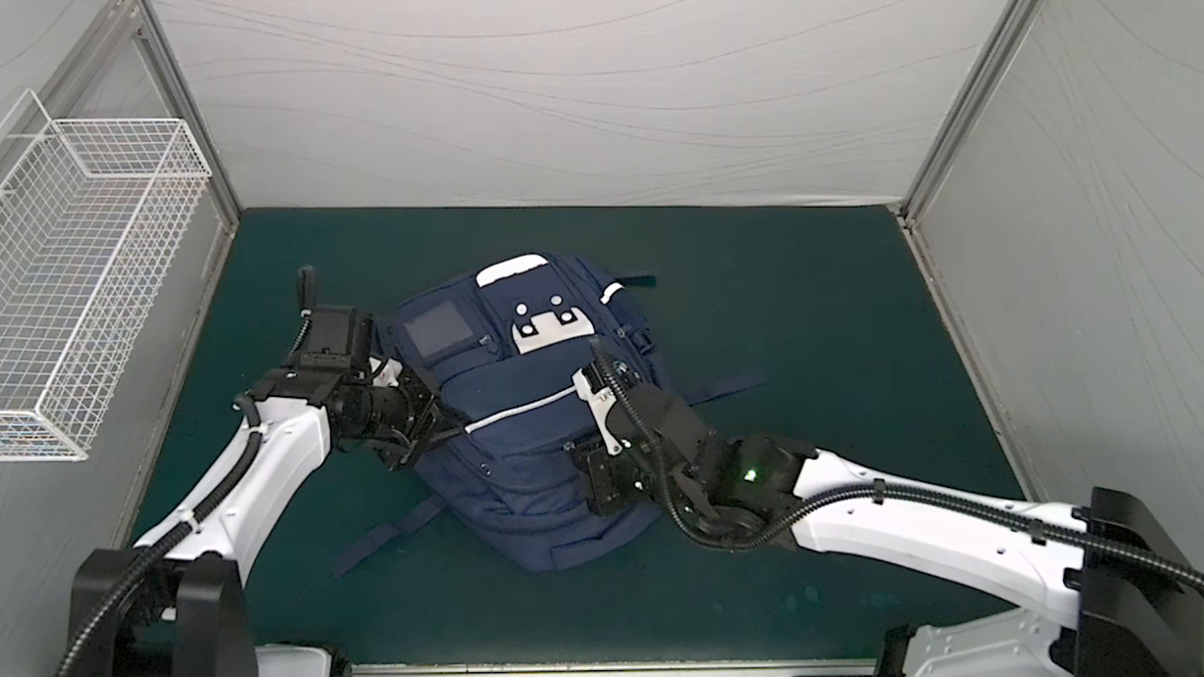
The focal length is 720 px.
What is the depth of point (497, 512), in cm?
82.4
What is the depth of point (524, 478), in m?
0.798
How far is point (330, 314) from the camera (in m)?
0.703
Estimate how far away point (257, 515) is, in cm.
50.0
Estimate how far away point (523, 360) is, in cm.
94.0
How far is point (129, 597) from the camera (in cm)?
45.2
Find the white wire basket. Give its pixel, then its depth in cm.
(73, 224), 77.6 cm
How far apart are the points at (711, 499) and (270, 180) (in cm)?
93.8
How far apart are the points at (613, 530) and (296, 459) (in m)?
0.414
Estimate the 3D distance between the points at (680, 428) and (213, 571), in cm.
36.5
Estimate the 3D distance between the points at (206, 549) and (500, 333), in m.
0.565
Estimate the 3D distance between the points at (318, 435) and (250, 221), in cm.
76.4
